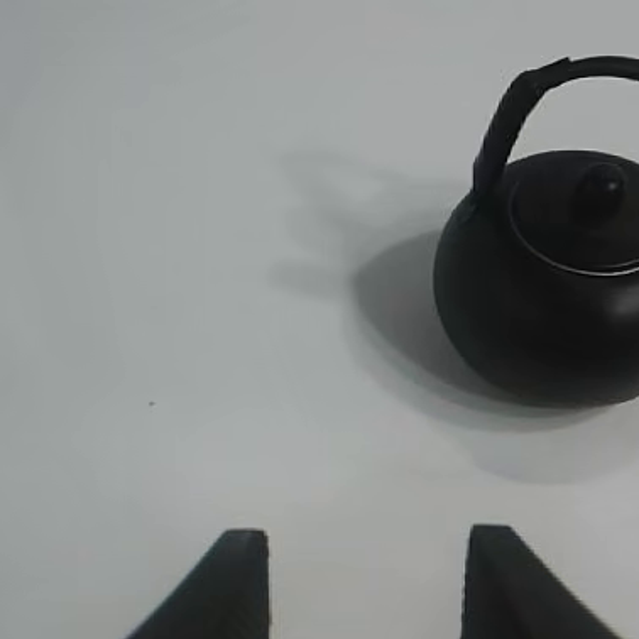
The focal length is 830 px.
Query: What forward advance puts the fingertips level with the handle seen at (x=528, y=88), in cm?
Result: approx. 24.7 centimetres
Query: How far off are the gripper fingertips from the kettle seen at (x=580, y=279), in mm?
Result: approx. 232 millimetres
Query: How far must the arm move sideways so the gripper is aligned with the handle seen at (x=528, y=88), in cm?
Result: 6.9 centimetres to the right
